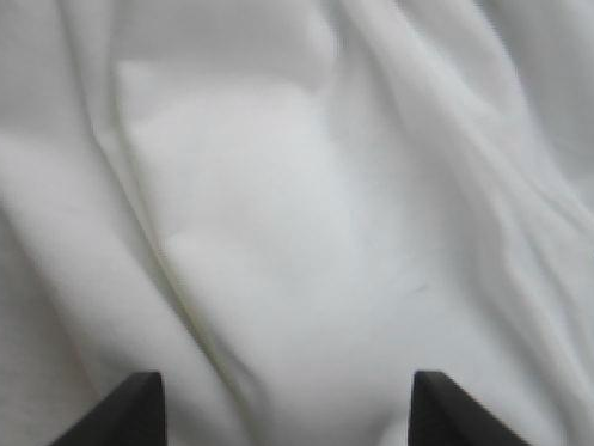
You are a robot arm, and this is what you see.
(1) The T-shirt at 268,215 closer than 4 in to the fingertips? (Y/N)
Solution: Y.
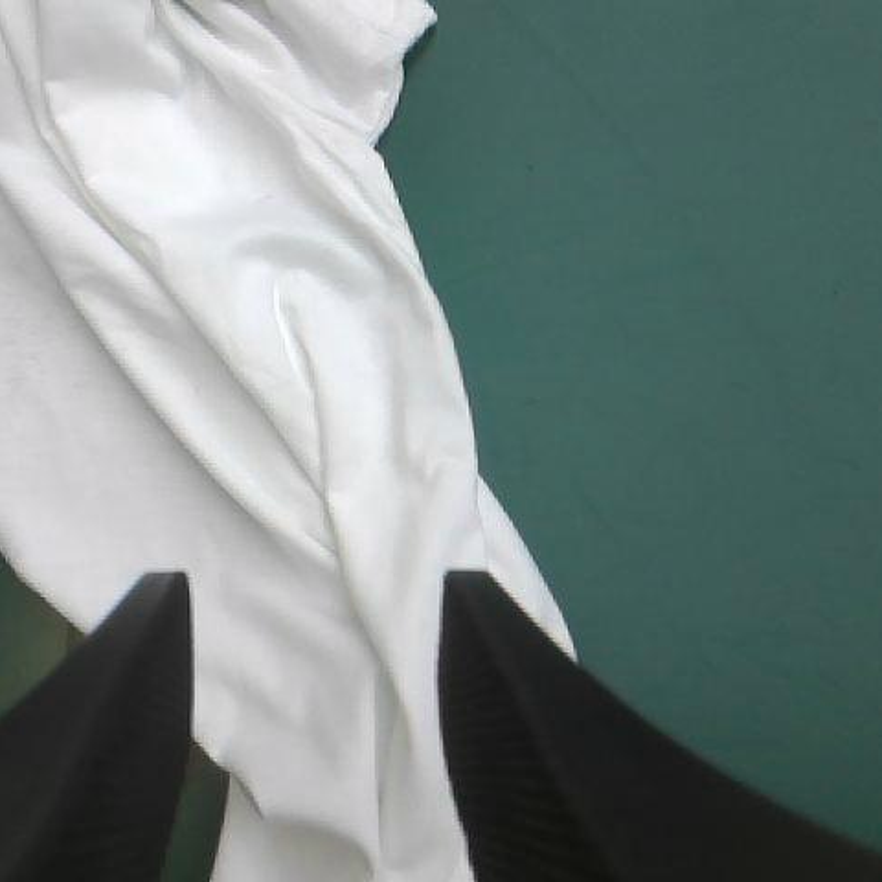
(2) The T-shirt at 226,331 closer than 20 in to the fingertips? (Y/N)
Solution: Y.
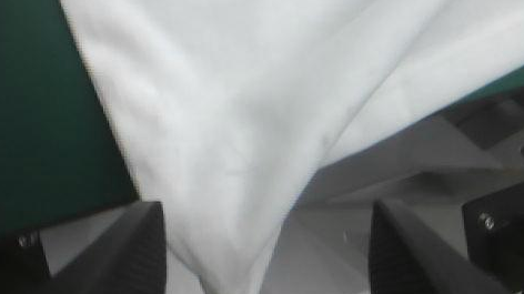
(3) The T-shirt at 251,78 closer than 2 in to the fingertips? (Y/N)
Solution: N.
